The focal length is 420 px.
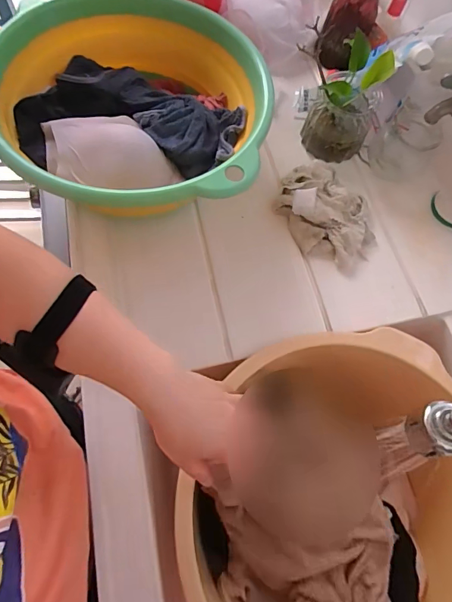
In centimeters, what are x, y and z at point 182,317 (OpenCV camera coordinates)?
(-5.8, 1.7, 54.9)

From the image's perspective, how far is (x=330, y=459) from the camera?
21.17 inches

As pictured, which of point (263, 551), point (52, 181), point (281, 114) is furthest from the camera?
point (281, 114)

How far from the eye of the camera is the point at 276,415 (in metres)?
0.544

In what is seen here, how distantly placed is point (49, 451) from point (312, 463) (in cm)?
29.9

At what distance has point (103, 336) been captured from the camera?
36.6cm

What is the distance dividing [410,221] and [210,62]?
0.393m

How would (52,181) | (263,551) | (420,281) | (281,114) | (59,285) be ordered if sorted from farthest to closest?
(281,114) > (420,281) > (263,551) > (52,181) > (59,285)

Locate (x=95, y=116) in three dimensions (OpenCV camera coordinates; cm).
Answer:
(-17.7, -25.2, 52.6)

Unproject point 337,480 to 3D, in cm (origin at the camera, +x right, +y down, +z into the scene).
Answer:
(12.9, 20.4, 52.9)

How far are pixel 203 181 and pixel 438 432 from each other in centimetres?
33.4

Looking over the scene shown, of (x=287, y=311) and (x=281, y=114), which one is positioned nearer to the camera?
(x=287, y=311)

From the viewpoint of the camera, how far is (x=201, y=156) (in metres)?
0.519

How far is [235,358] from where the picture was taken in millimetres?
527

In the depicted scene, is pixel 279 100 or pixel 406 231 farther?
pixel 279 100

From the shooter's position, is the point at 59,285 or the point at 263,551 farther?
the point at 263,551

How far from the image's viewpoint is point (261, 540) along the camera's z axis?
0.506 metres

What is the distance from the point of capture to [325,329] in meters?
0.539

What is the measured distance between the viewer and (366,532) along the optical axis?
1.690 ft

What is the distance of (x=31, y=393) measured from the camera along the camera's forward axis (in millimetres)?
463

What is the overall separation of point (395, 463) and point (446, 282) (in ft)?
0.830

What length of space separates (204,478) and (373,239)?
388 millimetres

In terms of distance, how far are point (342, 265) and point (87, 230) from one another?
1.173 ft
